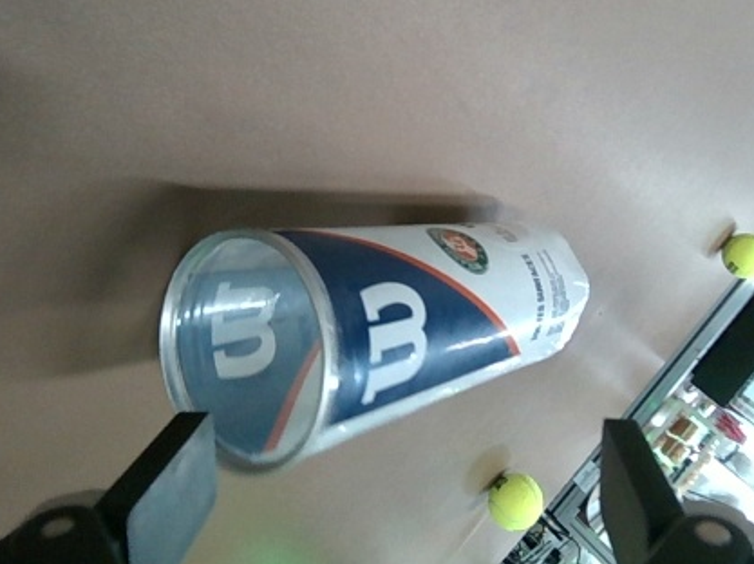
To center on the can seen at 252,342, the arm must translate left.
The TCP, moving up or down in the tool frame to center on the can seen at 252,342, needs to go 0.003 m up.
Along the tool axis, the can seen at 252,342 sits beyond the tool tip by 0.084 m.
